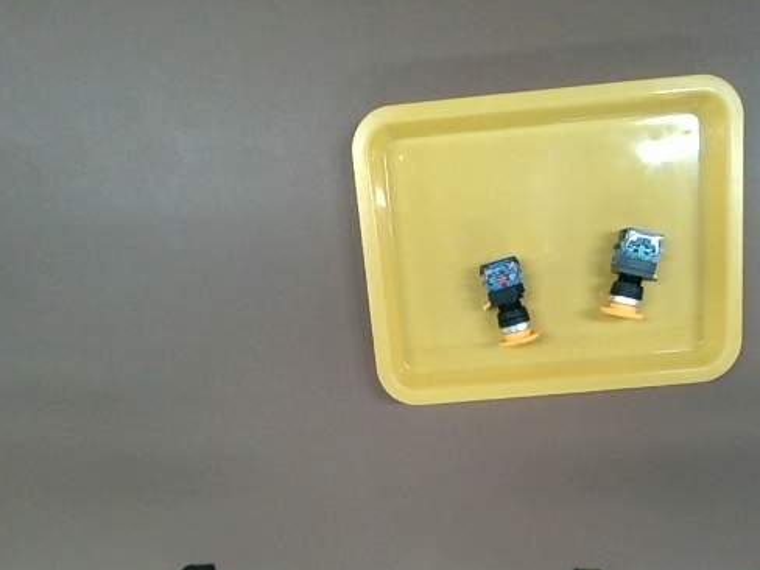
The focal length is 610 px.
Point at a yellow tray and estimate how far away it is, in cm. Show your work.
Location: (421, 206)
Endpoints: (364, 259), (741, 225)
Apparent span = sqrt((741 - 364)^2 + (259 - 225)^2) = 379 px
Actual span: about 33.5 cm
Distance from the camera = focal length * actual span / apparent span = 610 * 33.5 / 379 = 53.9 cm
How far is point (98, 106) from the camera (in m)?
0.544
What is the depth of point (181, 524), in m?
0.621
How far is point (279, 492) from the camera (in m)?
0.611
